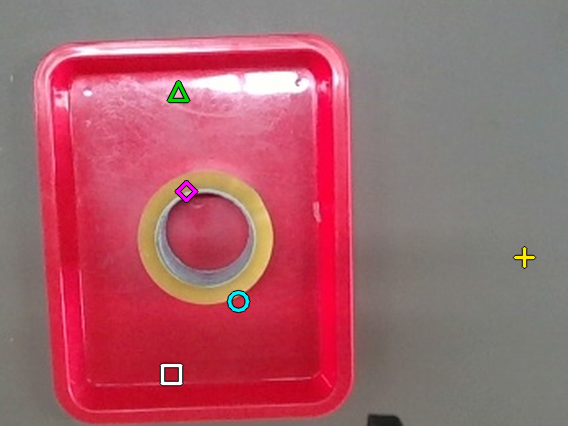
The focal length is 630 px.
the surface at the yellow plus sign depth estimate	60cm
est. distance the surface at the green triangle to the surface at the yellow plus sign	35cm
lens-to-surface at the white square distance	58cm
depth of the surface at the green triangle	55cm
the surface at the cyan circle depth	58cm
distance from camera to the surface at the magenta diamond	52cm
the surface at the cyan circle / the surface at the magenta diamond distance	12cm
